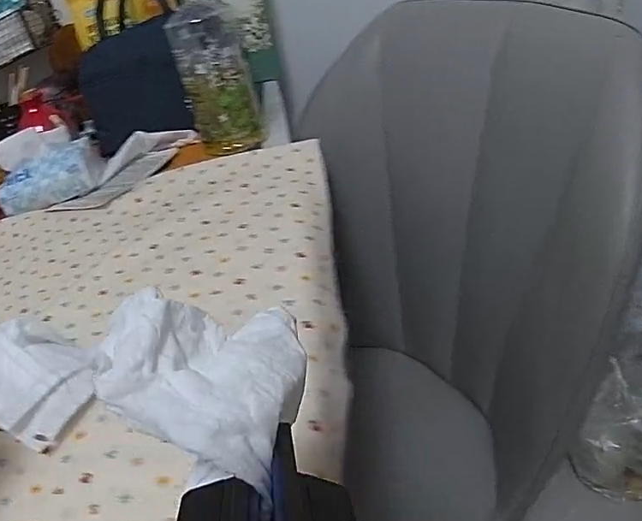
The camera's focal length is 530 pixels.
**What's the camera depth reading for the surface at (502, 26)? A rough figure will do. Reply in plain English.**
It's roughly 51 centimetres from the lens.

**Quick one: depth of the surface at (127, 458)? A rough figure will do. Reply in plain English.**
Roughly 28 centimetres.

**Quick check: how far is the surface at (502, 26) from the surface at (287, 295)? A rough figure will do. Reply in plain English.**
approx 38 centimetres

